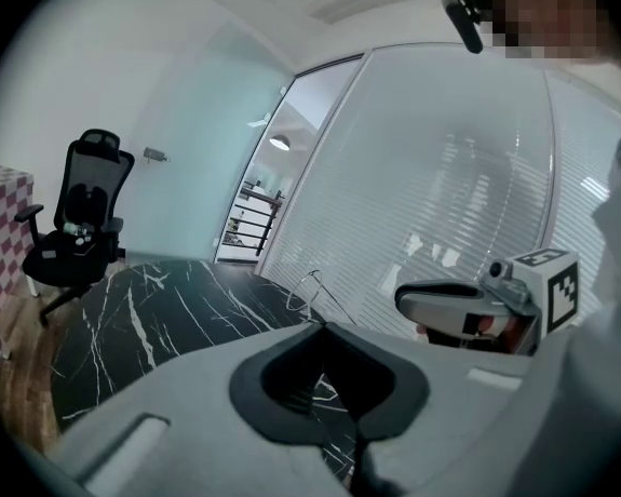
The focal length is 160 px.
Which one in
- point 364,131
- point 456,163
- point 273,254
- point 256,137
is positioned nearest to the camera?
point 456,163

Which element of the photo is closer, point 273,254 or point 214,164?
point 273,254

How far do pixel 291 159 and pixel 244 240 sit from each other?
159.3 centimetres

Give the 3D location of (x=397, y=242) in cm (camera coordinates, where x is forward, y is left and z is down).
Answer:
(55.8, -32.6, -2.2)

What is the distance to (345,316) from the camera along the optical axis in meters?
0.657

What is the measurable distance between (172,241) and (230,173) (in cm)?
89.2

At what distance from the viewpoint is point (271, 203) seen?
2.273 meters

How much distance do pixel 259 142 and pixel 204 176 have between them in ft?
2.153

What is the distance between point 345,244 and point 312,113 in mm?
2086

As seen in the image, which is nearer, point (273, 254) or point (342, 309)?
point (342, 309)

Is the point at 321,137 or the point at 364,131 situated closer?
the point at 364,131

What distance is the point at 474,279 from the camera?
1.234 feet

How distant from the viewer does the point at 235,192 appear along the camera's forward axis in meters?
1.625

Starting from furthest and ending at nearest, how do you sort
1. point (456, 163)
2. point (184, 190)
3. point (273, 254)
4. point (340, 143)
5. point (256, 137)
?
point (256, 137) > point (184, 190) > point (273, 254) > point (340, 143) > point (456, 163)

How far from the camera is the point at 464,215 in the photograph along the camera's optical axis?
41.1 centimetres

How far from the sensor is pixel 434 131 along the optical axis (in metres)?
0.470

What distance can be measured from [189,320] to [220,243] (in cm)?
160.3

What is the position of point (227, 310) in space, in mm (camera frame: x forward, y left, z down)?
(473, 263, 195)

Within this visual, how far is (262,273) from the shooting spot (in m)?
1.053

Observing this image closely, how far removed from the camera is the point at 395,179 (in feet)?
1.894

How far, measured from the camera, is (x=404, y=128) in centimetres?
55.4

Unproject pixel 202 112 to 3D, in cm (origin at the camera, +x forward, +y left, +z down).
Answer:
(101.7, 94.6, -114.2)

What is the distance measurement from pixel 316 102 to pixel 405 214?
1934 mm
